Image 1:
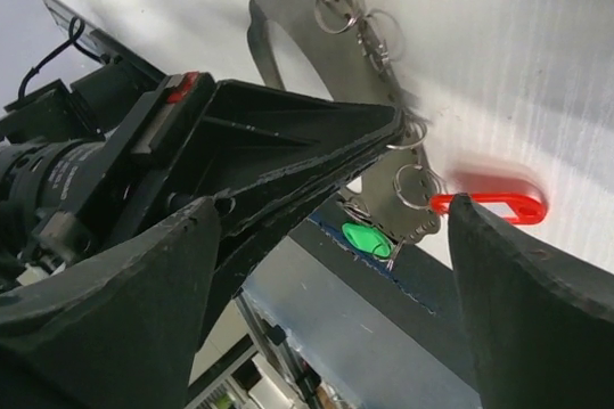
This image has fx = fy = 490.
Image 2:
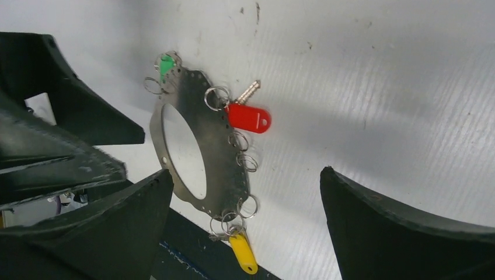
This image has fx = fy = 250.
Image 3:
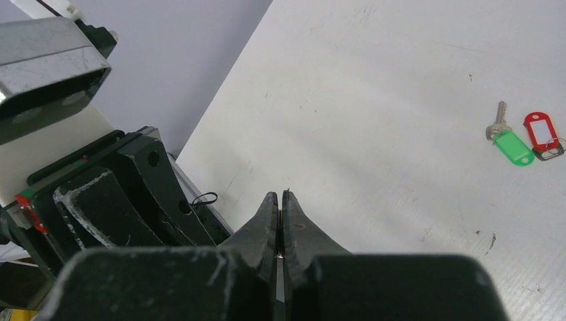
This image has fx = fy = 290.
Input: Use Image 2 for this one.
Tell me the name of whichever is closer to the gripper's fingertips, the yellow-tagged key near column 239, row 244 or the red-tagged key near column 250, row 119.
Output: The red-tagged key
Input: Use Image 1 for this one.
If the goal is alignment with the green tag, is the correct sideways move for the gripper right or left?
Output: Right
